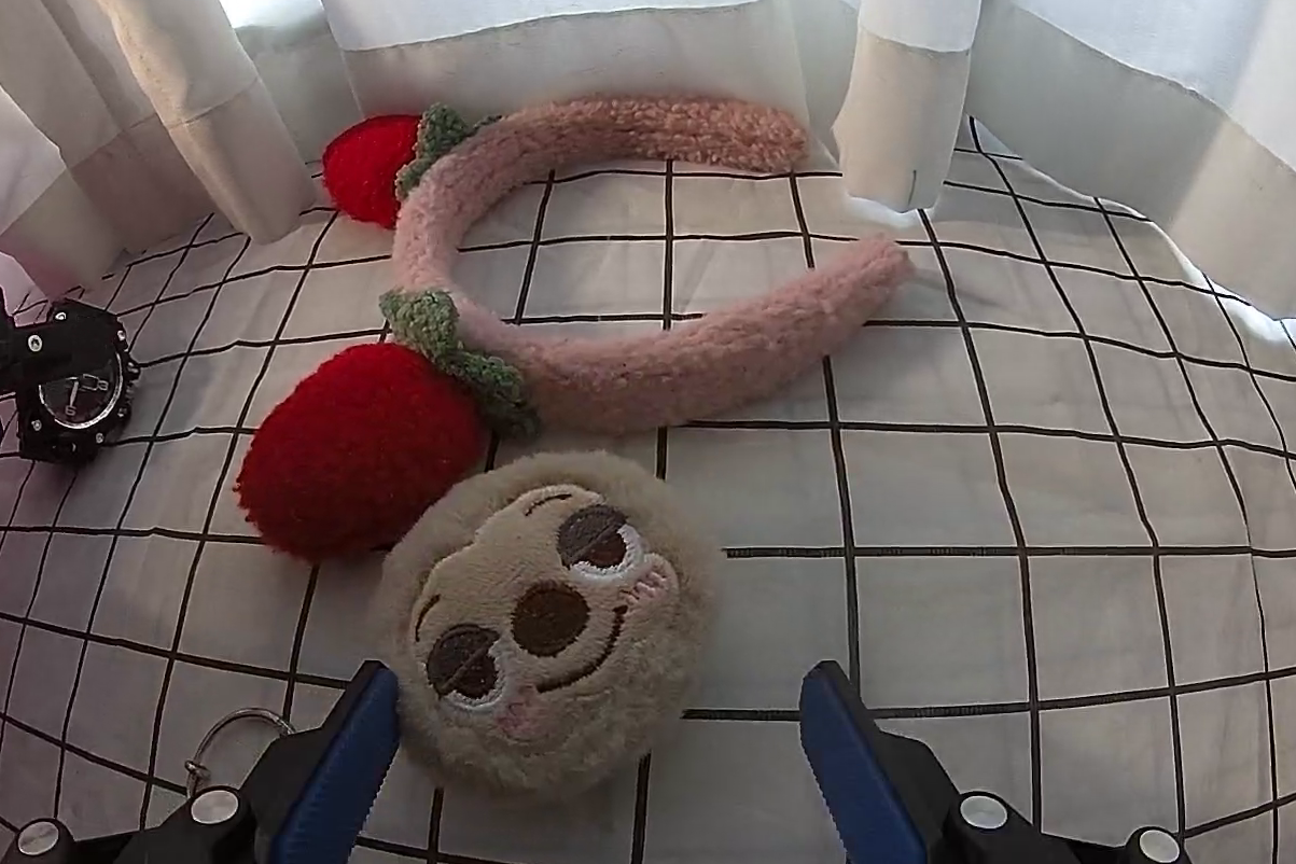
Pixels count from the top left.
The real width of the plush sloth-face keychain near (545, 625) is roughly 0.063 m.
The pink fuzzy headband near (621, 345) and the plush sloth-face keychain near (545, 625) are 0.076 m apart.
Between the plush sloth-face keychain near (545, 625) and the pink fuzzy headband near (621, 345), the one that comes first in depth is the plush sloth-face keychain.
